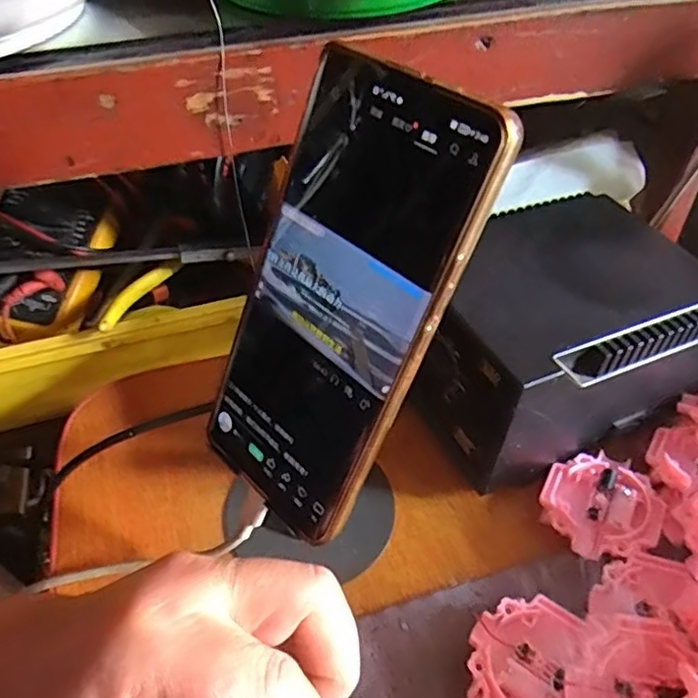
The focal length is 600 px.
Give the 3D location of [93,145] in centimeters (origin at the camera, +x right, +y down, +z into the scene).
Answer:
(-11.3, -9.1, 26.5)

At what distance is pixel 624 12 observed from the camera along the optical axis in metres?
0.30

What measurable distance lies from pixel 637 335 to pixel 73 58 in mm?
266

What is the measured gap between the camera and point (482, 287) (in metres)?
0.28

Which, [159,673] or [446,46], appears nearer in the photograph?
[159,673]

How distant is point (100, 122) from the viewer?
0.26m

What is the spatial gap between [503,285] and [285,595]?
0.17 m

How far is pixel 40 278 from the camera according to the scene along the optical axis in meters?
0.38

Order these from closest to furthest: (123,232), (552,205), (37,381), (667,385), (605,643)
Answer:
(605,643) < (667,385) < (552,205) < (37,381) < (123,232)

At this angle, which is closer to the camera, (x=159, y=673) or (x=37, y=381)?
(x=159, y=673)

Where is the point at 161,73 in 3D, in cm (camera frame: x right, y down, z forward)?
(-8.0, -11.8, 25.4)

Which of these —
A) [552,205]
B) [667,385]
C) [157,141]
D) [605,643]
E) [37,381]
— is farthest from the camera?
[37,381]

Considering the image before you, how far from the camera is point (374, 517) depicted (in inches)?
11.55

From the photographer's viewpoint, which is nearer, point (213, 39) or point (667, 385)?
point (213, 39)

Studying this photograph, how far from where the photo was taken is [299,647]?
17.9 centimetres

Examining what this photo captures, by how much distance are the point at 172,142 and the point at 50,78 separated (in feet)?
0.17

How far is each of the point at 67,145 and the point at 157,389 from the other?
14.9cm

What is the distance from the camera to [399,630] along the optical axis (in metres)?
0.25

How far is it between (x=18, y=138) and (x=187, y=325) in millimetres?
157

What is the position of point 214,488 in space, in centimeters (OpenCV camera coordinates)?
(-6.9, 7.2, 30.8)

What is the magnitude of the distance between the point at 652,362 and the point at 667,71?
0.577ft

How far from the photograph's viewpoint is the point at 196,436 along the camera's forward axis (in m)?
0.33

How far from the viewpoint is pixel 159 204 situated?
1.441 ft
